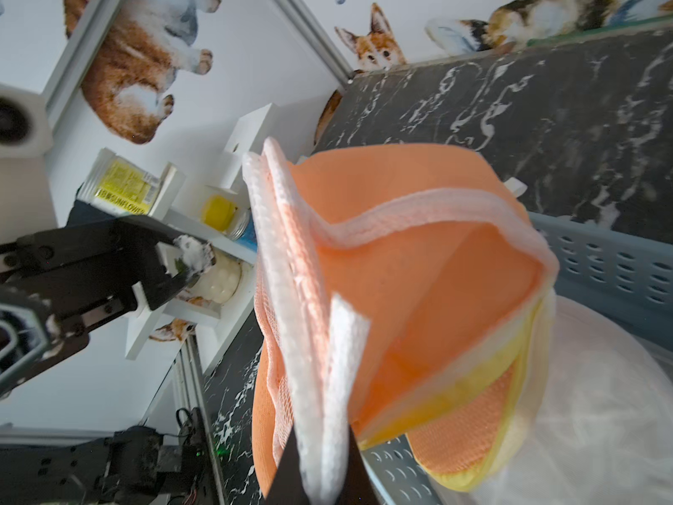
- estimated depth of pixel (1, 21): 15.5 inches
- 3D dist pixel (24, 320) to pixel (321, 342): 4.9 inches
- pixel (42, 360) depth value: 4.5 inches
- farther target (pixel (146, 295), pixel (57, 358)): pixel (146, 295)
